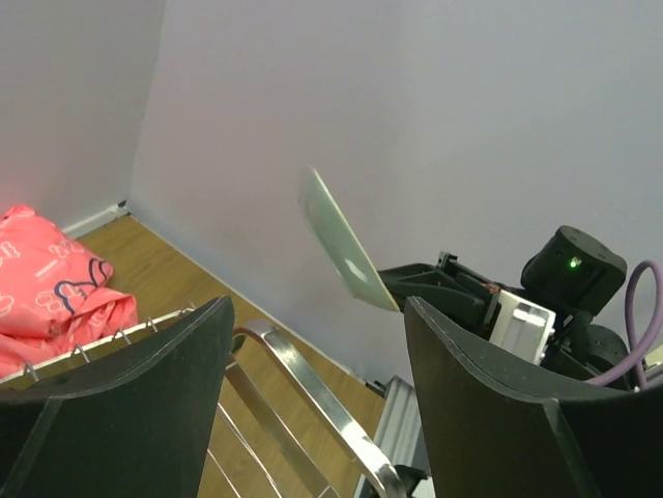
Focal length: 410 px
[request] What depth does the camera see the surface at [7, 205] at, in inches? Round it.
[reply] about 26 inches
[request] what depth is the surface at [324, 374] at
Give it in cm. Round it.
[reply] about 86 centimetres
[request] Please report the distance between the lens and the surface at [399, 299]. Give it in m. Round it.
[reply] about 0.38 metres
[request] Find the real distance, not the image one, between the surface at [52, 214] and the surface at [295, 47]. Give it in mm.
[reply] about 551 millimetres
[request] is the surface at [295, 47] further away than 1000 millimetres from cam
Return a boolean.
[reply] false
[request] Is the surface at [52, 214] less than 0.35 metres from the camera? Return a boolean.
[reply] false
